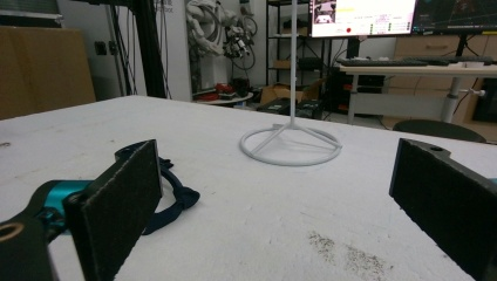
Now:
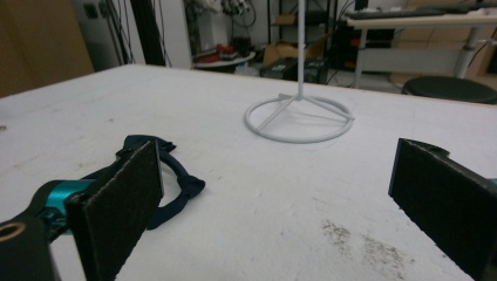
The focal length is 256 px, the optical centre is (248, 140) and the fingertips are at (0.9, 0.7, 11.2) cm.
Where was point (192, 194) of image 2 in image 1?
[186, 204]
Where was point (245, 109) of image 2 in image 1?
[241, 136]
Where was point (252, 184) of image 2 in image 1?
[244, 199]
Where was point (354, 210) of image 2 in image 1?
[339, 223]
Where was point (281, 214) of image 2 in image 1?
[270, 225]
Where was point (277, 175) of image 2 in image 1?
[268, 192]
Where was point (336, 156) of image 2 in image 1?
[325, 177]
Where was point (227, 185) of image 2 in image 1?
[221, 199]
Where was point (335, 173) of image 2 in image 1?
[323, 192]
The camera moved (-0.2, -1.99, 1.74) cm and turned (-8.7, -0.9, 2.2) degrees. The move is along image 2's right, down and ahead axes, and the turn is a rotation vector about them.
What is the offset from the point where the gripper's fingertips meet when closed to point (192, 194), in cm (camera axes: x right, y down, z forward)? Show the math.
Match in image 1: (186, 204)
Lens distortion: small
Without the rotation = (186, 204) rotated by (8.7, 0.9, -2.2) degrees = (194, 166)
Disparity in y = 166 - 194 = -28 px
Pixels from centre = 166 - 140 = 26 px
Depth = (focal length * move down - pixels from centre * move ahead) / disparity = (256 * (-1.99) - 26 * 1.74) / (-28) = (-509.44 - 45.24) / (-28) = -554.68 / (-28) = 19.8 cm
Right of the camera = (x - centre x) * depth / focal length = (192 - 248) * 19.8 / 256 = -4.3 cm
Down from the camera = (y - centre y) * depth / focal length = (194 - 140) * 19.8 / 256 = 4.2 cm
From the fingertips = (right, down, depth) - fingertips = (-4.3, 4.2, 19.8) - (0.9, 0.7, 11.2) = (-5.2, 3.5, 8.6) cm
Is that point where the fingertips would close? no
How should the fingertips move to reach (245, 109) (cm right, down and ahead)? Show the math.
Match in image 1: (241, 136)
Lens distortion: small
Without the rotation = (241, 136) rotated by (8.7, 0.9, -2.2) degrees = (244, 97)
Disparity in y = 97 - 109 = -12 px
Pixels from centre = 97 - 140 = -43 px
Depth = (focal length * move down - pixels from centre * move ahead) / disparity = (256 * (-1.99) - (-43) * 1.74) / (-12) = (-509.44 - (-74.82)) / (-12) = -434.62 / (-12) = 36.2 cm
Right of the camera = (x - centre x) * depth / focal length = (245 - 248) * 36.2 / 256 = -0.4 cm
Down from the camera = (y - centre y) * depth / focal length = (109 - 140) * 36.2 / 256 = -4.4 cm
From the fingertips = (right, down, depth) - fingertips = (-0.4, -4.4, 36.2) - (0.9, 0.7, 11.2) = (-1.3, -5.1, 25.0) cm
Is that point where the fingertips would close? no
